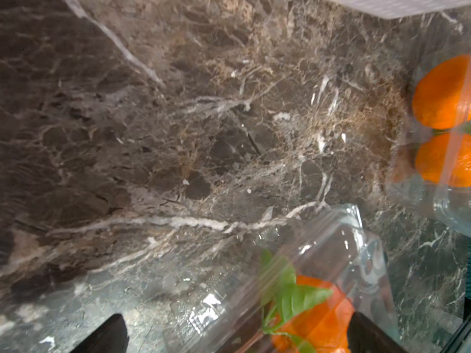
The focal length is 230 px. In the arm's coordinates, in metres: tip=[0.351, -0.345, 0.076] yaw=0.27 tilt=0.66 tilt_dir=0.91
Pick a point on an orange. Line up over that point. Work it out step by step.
Orange: at (437, 93)
Where the gripper would land: (187, 274)
Gap right in the picture ≈ 0.241 m
Gap up in the picture ≈ 0.131 m
Picture right, in the arm's axes = (cos(yaw), sin(yaw)) = (cos(0.27), sin(0.27)) = (0.964, 0.267)
Picture up, in the arm's axes = (-sin(yaw), cos(yaw)) = (-0.267, 0.964)
Move = gap right * picture right + gap up * picture up = 0.241 * (0.964, 0.267) + 0.131 * (-0.267, 0.964) = (0.197, 0.191) m
Goal = tip + move = (0.351, -0.345) + (0.197, 0.191) = (0.548, -0.154) m
Distance to move = sqrt(0.197^2 + 0.191^2) = 0.274 m
Lined up already (within 0.02 m)? 0.274 >= 0.02, so no
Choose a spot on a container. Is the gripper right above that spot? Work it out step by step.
Container: at (458, 155)
Where the gripper would land: (187, 274)
Gap right in the picture ≈ 0.214 m
Gap up in the picture ≈ 0.073 m
Picture right, in the arm's axes = (cos(yaw), sin(yaw)) = (cos(0.27), sin(0.27)) = (0.964, 0.267)
Picture up, in the arm's axes = (-sin(yaw), cos(yaw)) = (-0.267, 0.964)
Move = gap right * picture right + gap up * picture up = 0.214 * (0.964, 0.267) + 0.073 * (-0.267, 0.964) = (0.187, 0.128) m
Goal = tip + move = (0.351, -0.345) + (0.187, 0.128) = (0.538, -0.217) m
Distance to move = sqrt(0.187^2 + 0.128^2) = 0.227 m
Lined up (within 0.02 m)? 0.227 >= 0.02, so no
